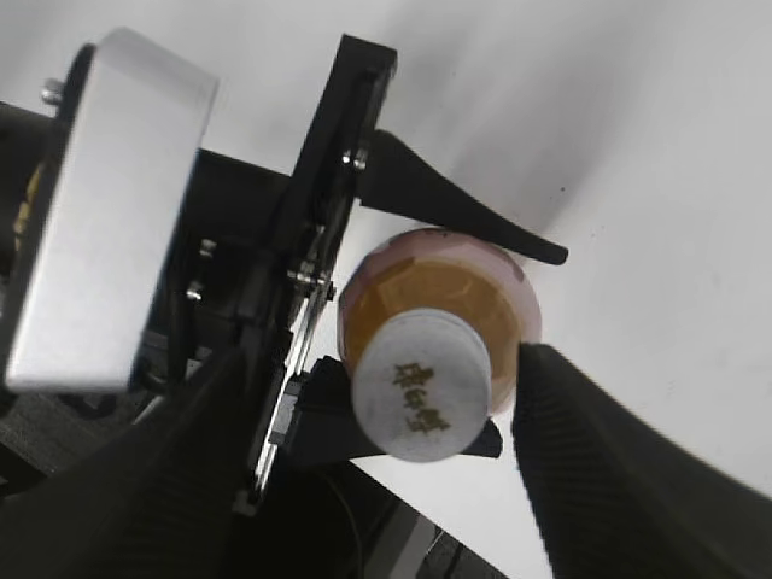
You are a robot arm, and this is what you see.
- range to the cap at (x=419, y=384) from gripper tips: 0.3 inches.
